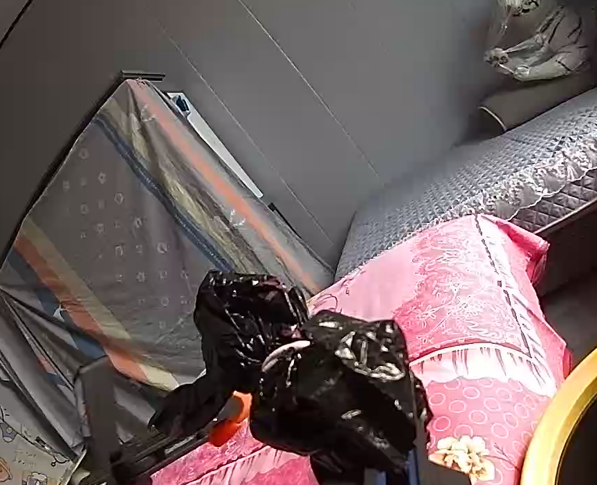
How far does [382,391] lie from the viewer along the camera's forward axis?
0.097m

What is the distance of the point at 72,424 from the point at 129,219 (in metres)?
1.480

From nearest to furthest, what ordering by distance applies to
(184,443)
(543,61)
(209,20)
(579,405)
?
(579,405), (184,443), (543,61), (209,20)

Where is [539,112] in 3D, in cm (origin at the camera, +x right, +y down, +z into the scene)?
(95.7, -59.7, 152.8)

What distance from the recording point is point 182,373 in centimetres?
198.8

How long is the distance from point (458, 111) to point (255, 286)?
2.007 metres

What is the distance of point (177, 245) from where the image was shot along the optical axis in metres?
1.800

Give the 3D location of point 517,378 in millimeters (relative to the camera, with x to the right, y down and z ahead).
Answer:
(194, 118, 329)

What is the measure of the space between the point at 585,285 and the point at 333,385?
129.3 centimetres

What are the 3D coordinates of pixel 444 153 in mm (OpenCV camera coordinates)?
(691, -459, 1984)

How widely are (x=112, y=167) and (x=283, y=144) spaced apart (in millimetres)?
843

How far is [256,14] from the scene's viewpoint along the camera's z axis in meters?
1.949

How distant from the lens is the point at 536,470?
21.8 cm

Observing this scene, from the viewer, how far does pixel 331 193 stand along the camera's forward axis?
215.7 cm

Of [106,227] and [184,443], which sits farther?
[106,227]

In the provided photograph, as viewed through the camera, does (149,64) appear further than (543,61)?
Yes

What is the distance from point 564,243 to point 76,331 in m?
2.257

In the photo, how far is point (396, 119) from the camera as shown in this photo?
1.989 m

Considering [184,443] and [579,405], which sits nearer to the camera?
[579,405]

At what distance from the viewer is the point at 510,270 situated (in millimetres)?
566

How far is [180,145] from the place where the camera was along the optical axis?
1691mm

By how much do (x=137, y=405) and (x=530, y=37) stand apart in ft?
8.685

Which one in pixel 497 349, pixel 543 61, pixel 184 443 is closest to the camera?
pixel 184 443
